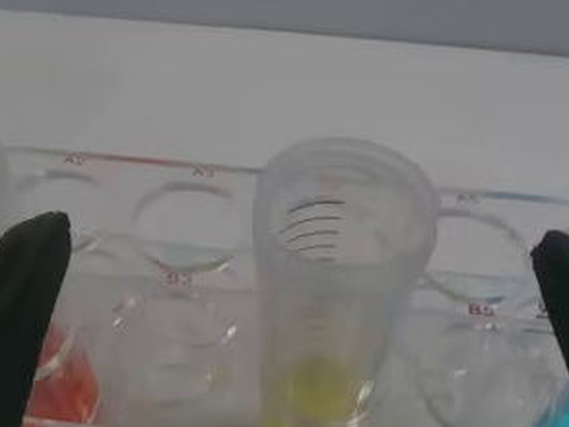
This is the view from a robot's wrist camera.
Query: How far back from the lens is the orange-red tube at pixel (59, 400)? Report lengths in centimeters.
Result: 14.9 centimeters
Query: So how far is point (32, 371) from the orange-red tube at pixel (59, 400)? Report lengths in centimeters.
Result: 5.5 centimeters
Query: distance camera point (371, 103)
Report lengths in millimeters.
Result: 319 millimeters
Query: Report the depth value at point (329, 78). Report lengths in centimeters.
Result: 33.0 centimeters
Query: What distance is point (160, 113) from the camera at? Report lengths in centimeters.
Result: 30.4 centimeters
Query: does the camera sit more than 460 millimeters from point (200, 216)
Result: no
